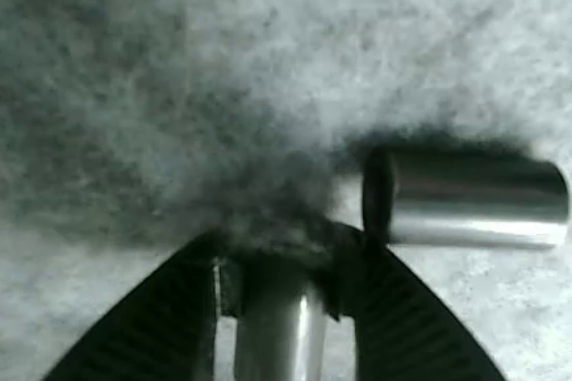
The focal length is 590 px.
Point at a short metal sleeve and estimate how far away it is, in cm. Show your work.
Pixel: (275, 342)
Edges: (235, 326), (324, 336)
Apparent span = √((324 − 235)² + (336 − 326)²) = 90 px
True span ≈ 1.7 cm
Distance = focal length × true span / apparent span = 590 × 1.7 / 90 = 11.1 cm
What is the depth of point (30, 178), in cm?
10.2
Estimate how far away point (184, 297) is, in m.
0.10
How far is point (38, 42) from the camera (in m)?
0.09
